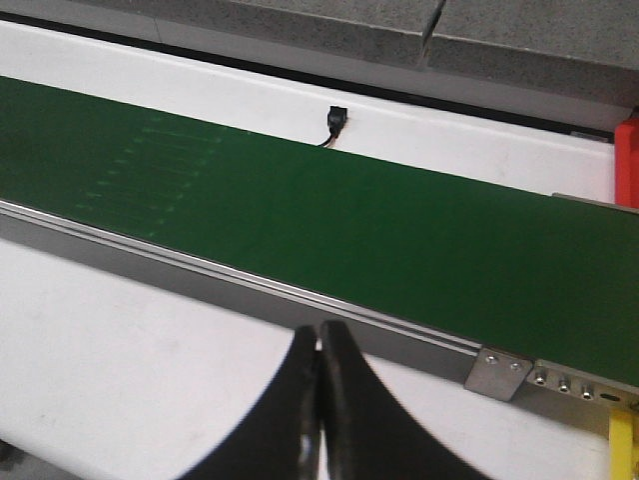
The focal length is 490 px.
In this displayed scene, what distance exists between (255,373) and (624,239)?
0.989ft

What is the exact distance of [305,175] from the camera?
0.429 m

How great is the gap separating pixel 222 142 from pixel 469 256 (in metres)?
0.245

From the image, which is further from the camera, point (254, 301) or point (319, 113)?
point (319, 113)

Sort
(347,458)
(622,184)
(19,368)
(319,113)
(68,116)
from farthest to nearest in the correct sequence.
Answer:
(319,113), (68,116), (622,184), (19,368), (347,458)

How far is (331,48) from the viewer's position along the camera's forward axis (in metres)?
0.571

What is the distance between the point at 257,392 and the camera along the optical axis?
383mm

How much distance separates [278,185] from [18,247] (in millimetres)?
270

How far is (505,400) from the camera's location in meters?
0.369

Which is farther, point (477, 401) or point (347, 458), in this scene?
point (477, 401)

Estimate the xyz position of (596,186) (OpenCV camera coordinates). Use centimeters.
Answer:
(28.3, -4.2, 50.2)

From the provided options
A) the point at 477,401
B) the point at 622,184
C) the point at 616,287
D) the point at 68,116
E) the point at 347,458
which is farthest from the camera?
the point at 68,116

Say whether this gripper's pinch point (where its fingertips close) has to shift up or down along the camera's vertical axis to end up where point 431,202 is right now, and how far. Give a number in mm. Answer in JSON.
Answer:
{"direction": "up", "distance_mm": 53}

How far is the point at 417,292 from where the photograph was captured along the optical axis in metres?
0.353

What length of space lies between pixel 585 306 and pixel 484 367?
0.265 ft

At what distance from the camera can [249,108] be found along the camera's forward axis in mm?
604

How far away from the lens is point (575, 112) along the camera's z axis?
528 millimetres

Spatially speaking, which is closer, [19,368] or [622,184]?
[19,368]

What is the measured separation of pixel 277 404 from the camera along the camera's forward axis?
0.259ft

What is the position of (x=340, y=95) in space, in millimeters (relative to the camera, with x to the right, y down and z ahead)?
(30, -165, 612)

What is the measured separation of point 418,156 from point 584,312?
0.253m

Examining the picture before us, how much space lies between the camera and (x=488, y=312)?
0.340m

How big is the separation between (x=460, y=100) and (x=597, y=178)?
16.7 centimetres

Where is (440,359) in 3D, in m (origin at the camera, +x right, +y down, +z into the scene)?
(0.091, 0.096, 0.361)

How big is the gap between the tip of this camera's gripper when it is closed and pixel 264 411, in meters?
0.041

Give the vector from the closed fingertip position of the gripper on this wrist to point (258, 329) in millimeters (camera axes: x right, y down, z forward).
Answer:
(-53, 54, 301)

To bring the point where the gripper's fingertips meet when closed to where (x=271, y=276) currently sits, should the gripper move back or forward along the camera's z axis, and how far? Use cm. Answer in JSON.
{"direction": "forward", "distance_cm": 24.9}
